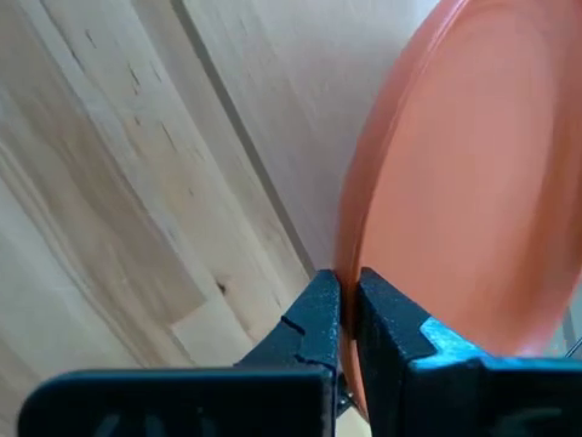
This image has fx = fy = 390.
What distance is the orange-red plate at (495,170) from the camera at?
Somewhere near 166 mm.
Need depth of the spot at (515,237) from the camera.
About 188 mm.
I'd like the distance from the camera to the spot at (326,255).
Approximately 171 mm.
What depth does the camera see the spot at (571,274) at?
It's roughly 201 mm from the lens.
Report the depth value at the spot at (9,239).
244 mm, roughly.
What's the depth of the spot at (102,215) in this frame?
265 mm, roughly.
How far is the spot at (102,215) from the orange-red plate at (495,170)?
They're about 235 mm apart.
